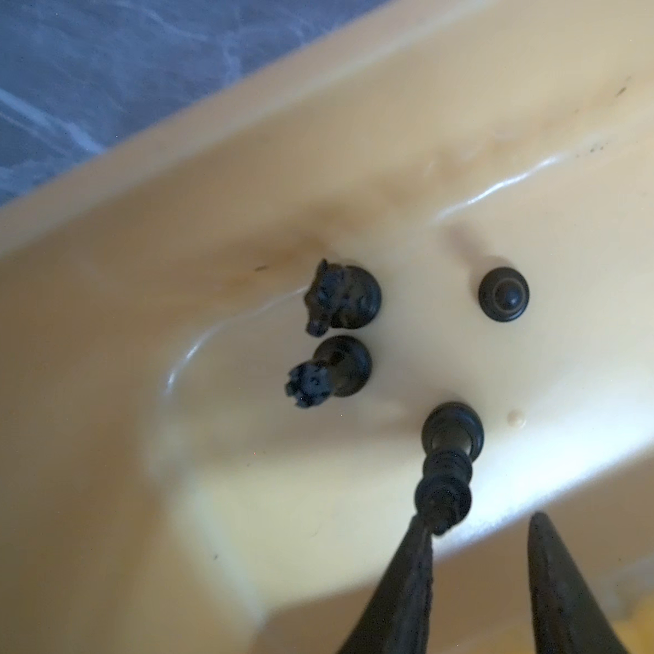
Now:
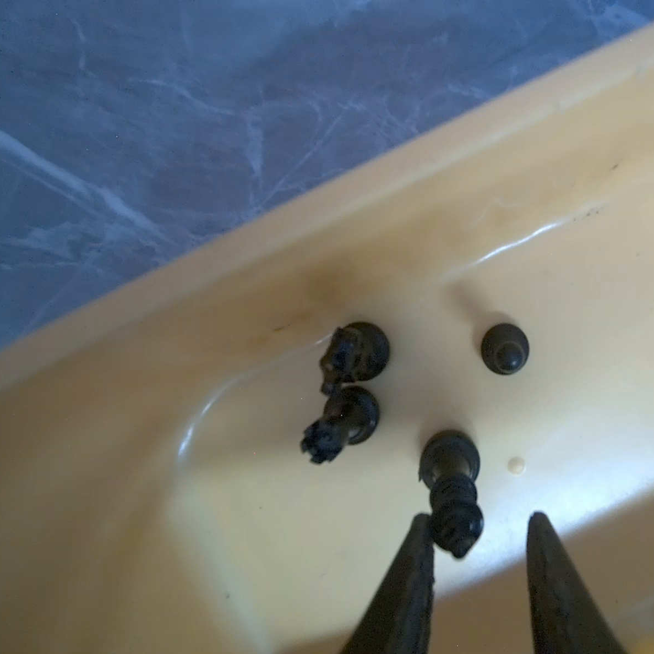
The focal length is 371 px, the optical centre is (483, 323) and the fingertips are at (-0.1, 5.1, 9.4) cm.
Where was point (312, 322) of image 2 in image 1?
[298, 265]
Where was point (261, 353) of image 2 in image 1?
[244, 299]
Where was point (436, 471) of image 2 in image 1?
[435, 441]
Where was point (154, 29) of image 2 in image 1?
out of view
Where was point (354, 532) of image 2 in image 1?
[347, 489]
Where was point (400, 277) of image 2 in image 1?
[391, 214]
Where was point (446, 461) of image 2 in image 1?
[446, 433]
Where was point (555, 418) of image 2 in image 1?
[556, 369]
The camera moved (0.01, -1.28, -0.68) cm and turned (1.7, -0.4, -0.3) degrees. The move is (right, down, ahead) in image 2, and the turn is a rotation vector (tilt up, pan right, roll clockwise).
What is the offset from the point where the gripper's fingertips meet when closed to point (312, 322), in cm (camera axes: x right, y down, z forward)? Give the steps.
In image 1: (298, 265)
Lens distortion: small, but non-square pixels can throw off triangulation
Depth by eye ≈ 11.8 cm
Right of the camera = (x − centre x) × depth / focal length = (312 − 483) × 11.8 / 371 = -5.4 cm
Down from the camera = (y − centre y) × depth / focal length = (322 − 323) × 11.8 / 371 = 0.0 cm
Offset = (right, down, depth) − fingertips = (-5.4, 0.0, 11.8) − (-0.1, 5.1, 9.4) = (-5.3, -5.1, 2.4) cm
Between the fingers? no
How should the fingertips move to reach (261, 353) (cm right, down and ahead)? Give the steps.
In image 1: (244, 299)
Lens distortion: small, but non-square pixels can throw off triangulation
Depth by eye ≈ 11.8 cm
Right of the camera = (x − centre x) × depth / focal length = (261 − 483) × 11.8 / 371 = -7.1 cm
Down from the camera = (y − centre y) × depth / focal length = (353 − 323) × 11.8 / 371 = 1.0 cm
Offset = (right, down, depth) − fingertips = (-7.1, 1.0, 11.8) − (-0.1, 5.1, 9.4) = (-7.0, -4.1, 2.4) cm
Between the fingers? no
